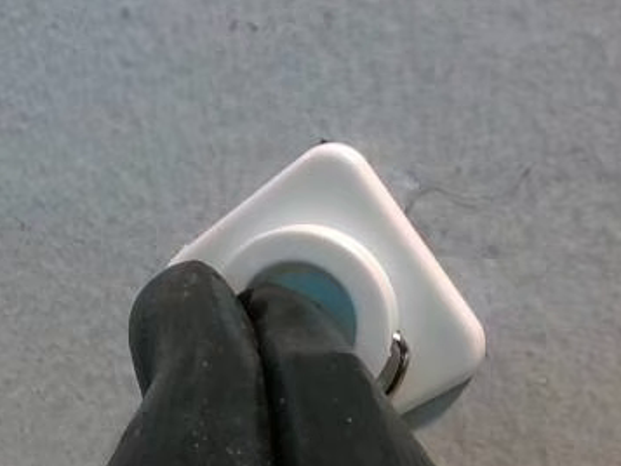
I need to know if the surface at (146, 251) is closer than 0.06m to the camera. No.
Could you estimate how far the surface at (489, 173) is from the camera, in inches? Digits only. 4.5
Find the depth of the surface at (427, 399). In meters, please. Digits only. 0.117
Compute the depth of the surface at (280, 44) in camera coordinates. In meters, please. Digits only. 0.121
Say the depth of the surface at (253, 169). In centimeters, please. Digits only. 12.5
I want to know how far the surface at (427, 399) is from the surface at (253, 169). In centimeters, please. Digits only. 4.9
